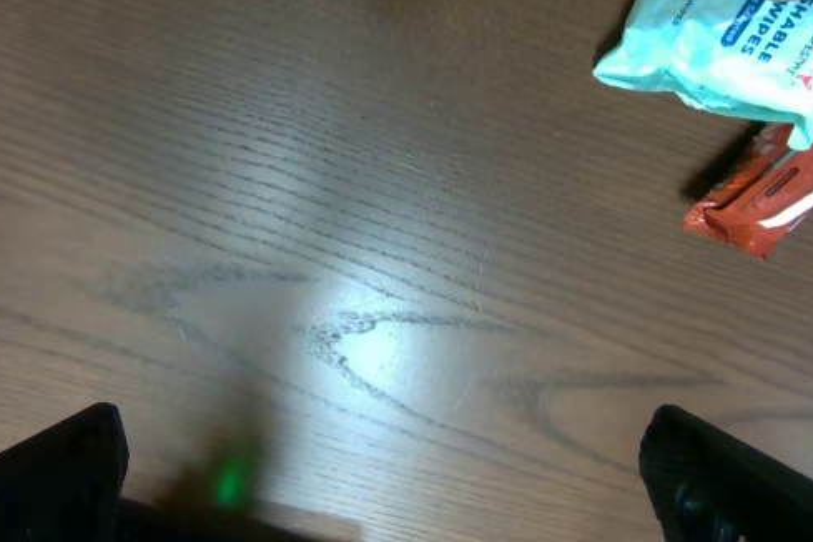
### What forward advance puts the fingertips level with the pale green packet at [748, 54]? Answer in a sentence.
The axial distance from the jaws to the pale green packet at [748, 54] is 12.4cm.

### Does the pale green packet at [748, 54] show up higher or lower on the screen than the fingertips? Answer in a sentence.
In the photo, the pale green packet at [748, 54] appears higher than the fingertips.

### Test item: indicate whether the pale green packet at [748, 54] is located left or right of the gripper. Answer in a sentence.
From the hand's current position, the pale green packet at [748, 54] is to the right.

